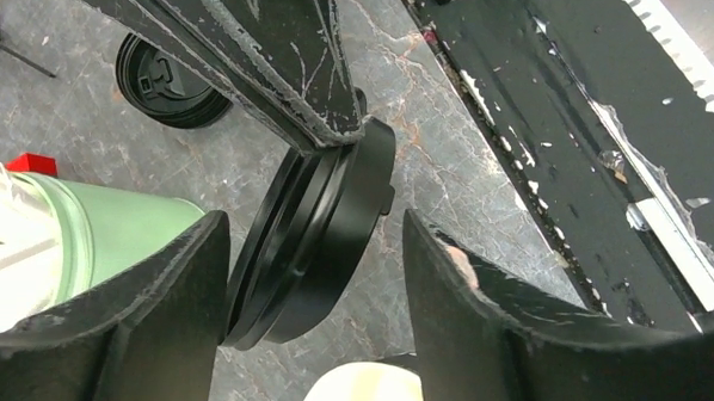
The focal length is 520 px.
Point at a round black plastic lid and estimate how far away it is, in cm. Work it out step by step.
Position in the image: (162, 90)
Opposite edges: (117, 59), (213, 121)
Apparent size = √((213 - 117)² + (121 - 59)²) = 114 px
True size ≈ 9.1 cm
Depth = focal length · true size / apparent size = 520 · 9.1 / 114 = 41.5 cm
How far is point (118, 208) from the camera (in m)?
0.332
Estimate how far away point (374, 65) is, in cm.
39.5
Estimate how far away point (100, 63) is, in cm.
50.1
